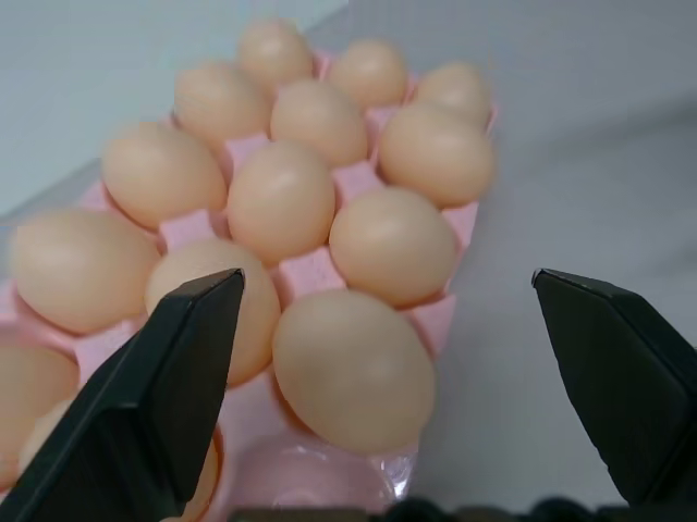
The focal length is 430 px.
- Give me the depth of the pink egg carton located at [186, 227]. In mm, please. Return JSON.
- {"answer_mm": 147}
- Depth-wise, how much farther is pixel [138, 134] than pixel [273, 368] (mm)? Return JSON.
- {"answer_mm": 32}
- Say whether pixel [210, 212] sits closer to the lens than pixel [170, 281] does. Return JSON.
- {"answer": false}
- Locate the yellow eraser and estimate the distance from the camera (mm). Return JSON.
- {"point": null, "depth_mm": null}
